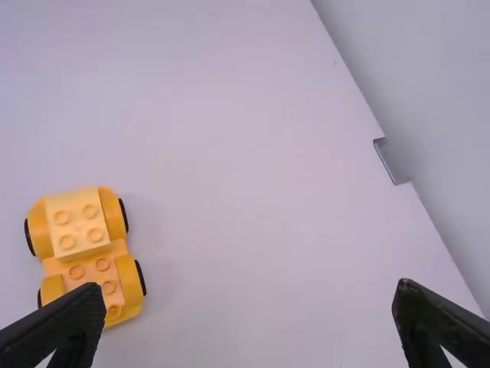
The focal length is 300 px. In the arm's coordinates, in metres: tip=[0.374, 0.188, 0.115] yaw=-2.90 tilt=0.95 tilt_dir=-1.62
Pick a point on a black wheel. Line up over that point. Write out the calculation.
Black wheel: pixel (140, 272)
Spot straight below the gripper: (172, 317)
Gap right in the image ≈ -0.028 m
Gap up in the image ≈ 0.029 m
Image right, in the arm's axes = (cos(yaw), sin(yaw)) = (cos(-2.90), sin(-2.90)) = (-0.971, -0.239)
Image up, in the arm's axes = (-sin(yaw), cos(yaw)) = (0.239, -0.971)
Move = gap right * image right + gap up * image up = -0.028 * (-0.971, -0.239) + 0.029 * (0.239, -0.971) = (0.034, -0.021) m
Goal = tip + move = (0.374, 0.188) + (0.034, -0.021) = (0.408, 0.167) m
Distance to move = sqrt(0.034^2 + (-0.021)^2) = 0.040 m
Lined up already (within 0.02 m)? 0.040 >= 0.02, so no
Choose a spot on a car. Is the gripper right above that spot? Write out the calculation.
Car: pixel (75, 230)
Spot straight below the gripper: (172, 317)
Gap right in the image ≈ -0.070 m
Gap up in the image ≈ 0.048 m
Image right, in the arm's axes = (cos(yaw), sin(yaw)) = (cos(-2.90), sin(-2.90)) = (-0.971, -0.239)
Image up, in the arm's axes = (-sin(yaw), cos(yaw)) = (0.239, -0.971)
Move = gap right * image right + gap up * image up = -0.070 * (-0.971, -0.239) + 0.048 * (0.239, -0.971) = (0.079, -0.030) m
Goal = tip + move = (0.374, 0.188) + (0.079, -0.030) = (0.453, 0.158) m
Distance to move = sqrt(0.079^2 + (-0.030)^2) = 0.085 m
Lined up (within 0.02 m)? 0.085 >= 0.02, so no
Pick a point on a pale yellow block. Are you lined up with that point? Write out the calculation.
Pale yellow block: pixel (73, 212)
Spot straight below the gripper: (172, 317)
Gap right in the image ≈ -0.074 m
Gap up in the image ≈ 0.059 m
Image right, in the arm's axes = (cos(yaw), sin(yaw)) = (cos(-2.90), sin(-2.90)) = (-0.971, -0.239)
Image up, in the arm's axes = (-sin(yaw), cos(yaw)) = (0.239, -0.971)
Move = gap right * image right + gap up * image up = -0.074 * (-0.971, -0.239) + 0.059 * (0.239, -0.971) = (0.086, -0.040) m
Goal = tip + move = (0.374, 0.188) + (0.086, -0.040) = (0.460, 0.148) m
Distance to move = sqrt(0.086^2 + (-0.040)^2) = 0.095 m
Lined up (within 0.02 m)? 0.095 >= 0.02, so no
